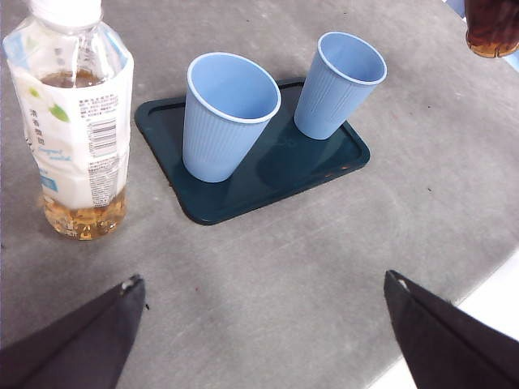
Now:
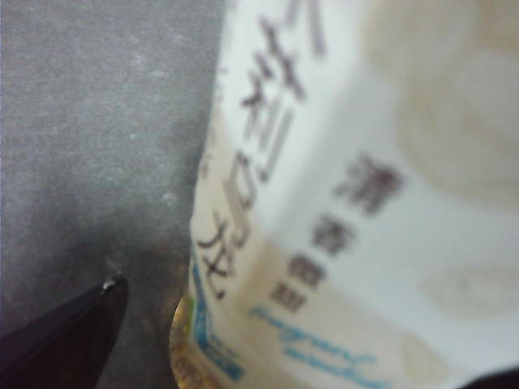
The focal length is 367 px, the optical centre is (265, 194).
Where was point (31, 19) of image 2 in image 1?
out of view
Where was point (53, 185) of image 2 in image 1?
out of view
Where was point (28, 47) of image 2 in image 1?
out of view
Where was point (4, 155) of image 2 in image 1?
out of view
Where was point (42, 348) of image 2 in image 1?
on the gripper
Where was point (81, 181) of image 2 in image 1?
out of view
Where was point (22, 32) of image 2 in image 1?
out of view
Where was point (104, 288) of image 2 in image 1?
on the gripper
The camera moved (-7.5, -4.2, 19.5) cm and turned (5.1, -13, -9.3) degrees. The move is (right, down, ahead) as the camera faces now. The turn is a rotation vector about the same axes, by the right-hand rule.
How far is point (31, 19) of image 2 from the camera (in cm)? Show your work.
In image 1: out of view, so can't triangulate
Estimated depth ≈ 24.4 cm
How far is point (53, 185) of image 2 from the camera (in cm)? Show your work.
In image 1: out of view, so can't triangulate
Estimated depth ≈ 18.3 cm
